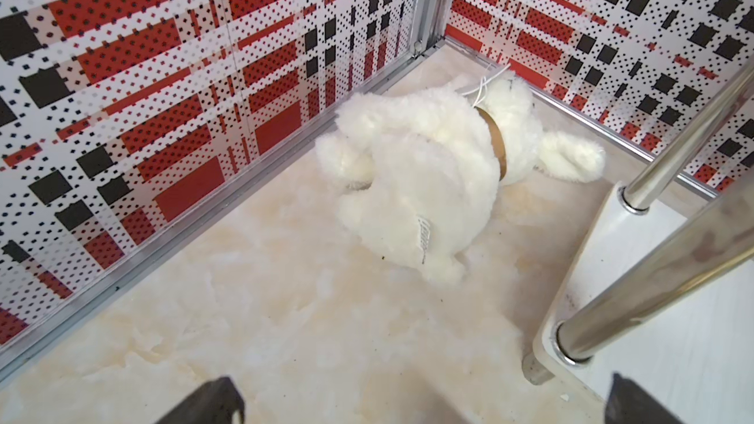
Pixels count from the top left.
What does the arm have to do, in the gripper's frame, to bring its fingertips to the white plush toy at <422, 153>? right: 0.3in / down: 1.0in / forward: 8.0in
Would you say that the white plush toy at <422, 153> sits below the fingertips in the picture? nope
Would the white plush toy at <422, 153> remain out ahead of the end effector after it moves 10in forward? nope
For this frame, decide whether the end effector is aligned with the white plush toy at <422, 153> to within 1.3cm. nope
